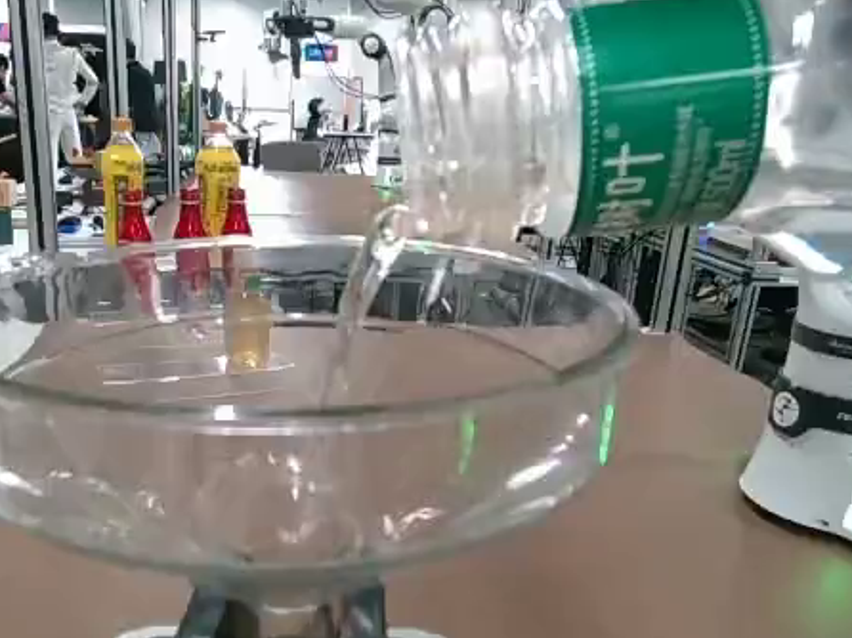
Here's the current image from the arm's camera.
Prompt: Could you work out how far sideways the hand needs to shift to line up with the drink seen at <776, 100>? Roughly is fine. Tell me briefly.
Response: About 11 cm right, I think.

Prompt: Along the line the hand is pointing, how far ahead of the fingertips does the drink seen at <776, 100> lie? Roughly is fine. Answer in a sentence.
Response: The drink seen at <776, 100> is 2 cm ahead.

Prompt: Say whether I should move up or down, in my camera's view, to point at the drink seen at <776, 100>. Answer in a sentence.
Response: It has to go up to point at the drink seen at <776, 100>.

